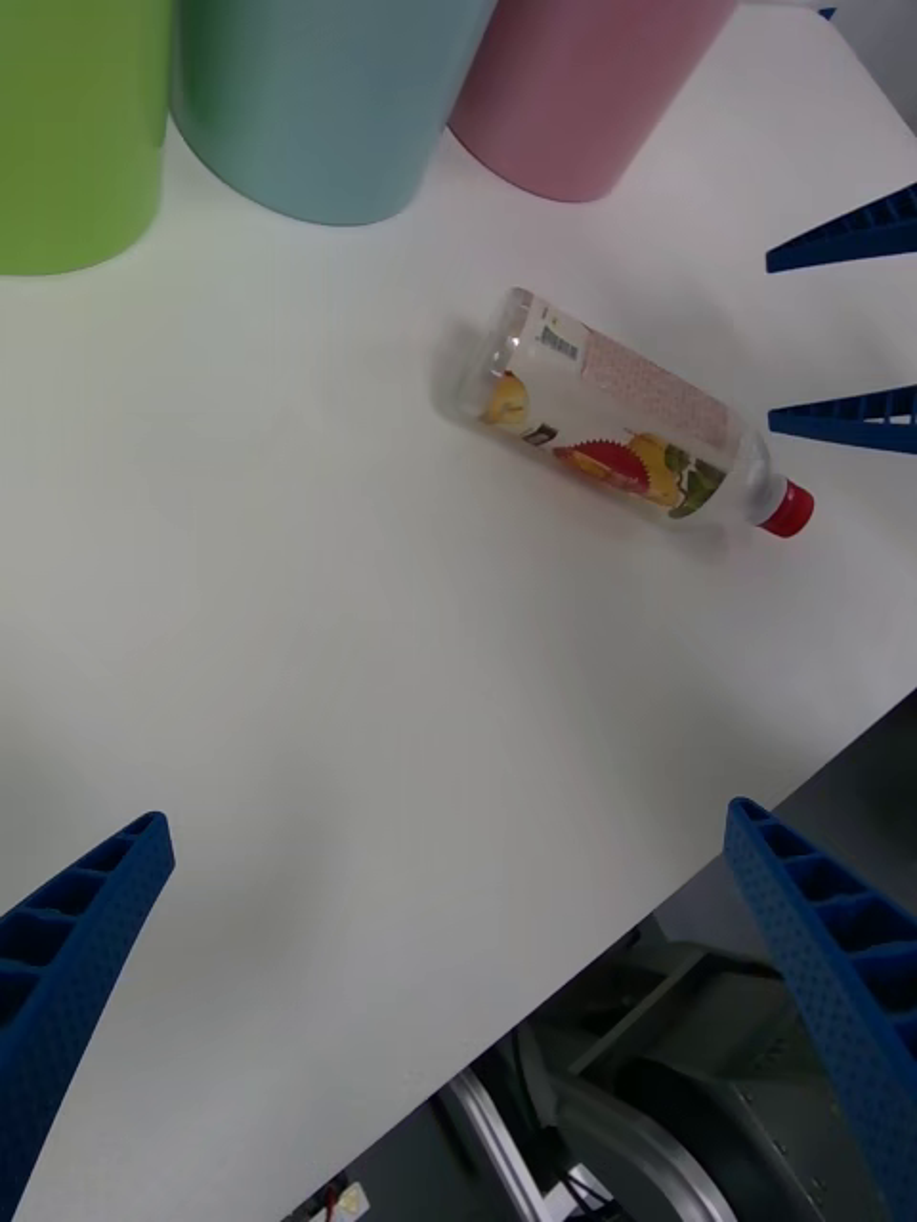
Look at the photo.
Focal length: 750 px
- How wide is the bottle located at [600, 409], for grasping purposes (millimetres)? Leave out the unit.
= 66
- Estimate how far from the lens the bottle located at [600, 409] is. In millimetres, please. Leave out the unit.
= 376
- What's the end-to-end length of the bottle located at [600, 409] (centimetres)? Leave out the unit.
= 20.6
